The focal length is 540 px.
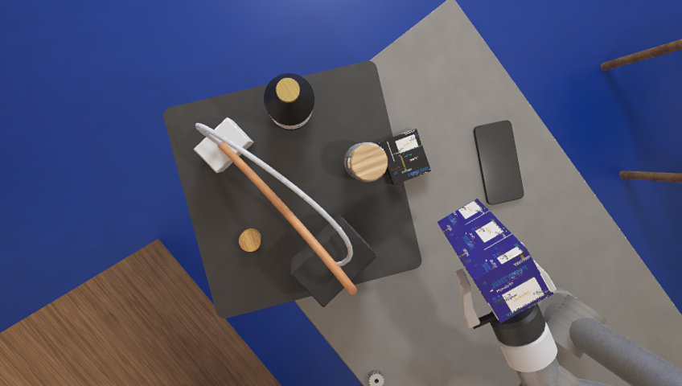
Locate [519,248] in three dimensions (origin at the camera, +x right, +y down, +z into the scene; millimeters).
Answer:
(203, 63, 615)

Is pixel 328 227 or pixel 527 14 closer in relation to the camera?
pixel 328 227

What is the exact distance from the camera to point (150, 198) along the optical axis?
5.780 feet

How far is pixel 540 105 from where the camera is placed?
6.050 feet

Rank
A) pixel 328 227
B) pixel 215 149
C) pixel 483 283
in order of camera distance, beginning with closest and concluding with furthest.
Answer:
1. pixel 483 283
2. pixel 215 149
3. pixel 328 227

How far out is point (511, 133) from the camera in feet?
3.35

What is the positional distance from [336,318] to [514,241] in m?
0.48

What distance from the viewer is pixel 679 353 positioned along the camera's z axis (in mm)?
1088

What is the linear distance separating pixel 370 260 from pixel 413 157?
220 millimetres

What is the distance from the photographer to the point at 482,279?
612 millimetres

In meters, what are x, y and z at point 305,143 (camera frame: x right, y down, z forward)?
(-0.066, -0.091, 0.997)

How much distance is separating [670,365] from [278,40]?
1411 millimetres

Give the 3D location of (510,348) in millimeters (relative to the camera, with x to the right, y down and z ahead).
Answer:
(228, 210, 728)

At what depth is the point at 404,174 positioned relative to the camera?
98.7 cm

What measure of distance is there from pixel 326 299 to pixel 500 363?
413 mm

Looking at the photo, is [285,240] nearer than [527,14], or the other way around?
[285,240]

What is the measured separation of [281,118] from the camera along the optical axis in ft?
2.60

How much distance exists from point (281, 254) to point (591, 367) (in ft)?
2.15

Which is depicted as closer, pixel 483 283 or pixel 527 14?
pixel 483 283

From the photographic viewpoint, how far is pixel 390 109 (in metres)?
1.01

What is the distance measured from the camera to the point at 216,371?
1445 mm

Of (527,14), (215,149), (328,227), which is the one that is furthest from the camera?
(527,14)

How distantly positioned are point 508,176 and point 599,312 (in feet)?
1.09
